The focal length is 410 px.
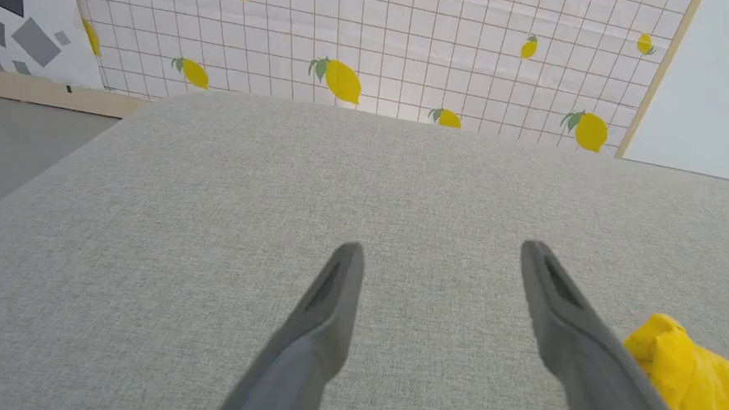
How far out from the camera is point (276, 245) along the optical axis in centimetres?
26.3

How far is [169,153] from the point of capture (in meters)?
0.354

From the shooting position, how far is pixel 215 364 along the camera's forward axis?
0.656ft

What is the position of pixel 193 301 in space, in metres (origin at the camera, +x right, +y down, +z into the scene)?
(-0.091, 0.052, 0.229)

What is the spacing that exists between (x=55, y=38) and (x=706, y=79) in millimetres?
1583

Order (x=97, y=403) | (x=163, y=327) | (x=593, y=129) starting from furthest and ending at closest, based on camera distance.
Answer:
1. (x=593, y=129)
2. (x=163, y=327)
3. (x=97, y=403)

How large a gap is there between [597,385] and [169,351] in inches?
7.88

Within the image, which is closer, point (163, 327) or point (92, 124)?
point (163, 327)

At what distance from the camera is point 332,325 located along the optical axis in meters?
0.087

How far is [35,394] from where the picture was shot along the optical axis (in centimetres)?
18.7

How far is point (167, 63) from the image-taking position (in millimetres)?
1013

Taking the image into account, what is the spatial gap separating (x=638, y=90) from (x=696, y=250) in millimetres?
705

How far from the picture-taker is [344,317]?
0.092 metres

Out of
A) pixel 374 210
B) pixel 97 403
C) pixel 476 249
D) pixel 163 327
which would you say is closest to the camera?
pixel 97 403

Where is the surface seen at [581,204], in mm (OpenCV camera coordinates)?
(184, -2, 320)

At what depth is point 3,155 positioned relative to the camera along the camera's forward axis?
980 millimetres

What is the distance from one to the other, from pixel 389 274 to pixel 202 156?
195 mm

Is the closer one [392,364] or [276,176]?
[392,364]

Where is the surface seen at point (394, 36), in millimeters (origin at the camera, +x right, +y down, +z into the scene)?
(65, -357, 871)

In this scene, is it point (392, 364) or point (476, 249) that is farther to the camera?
point (476, 249)

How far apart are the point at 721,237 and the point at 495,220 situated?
0.206m

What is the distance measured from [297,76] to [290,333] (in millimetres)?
950

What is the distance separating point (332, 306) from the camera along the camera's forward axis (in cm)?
8.9
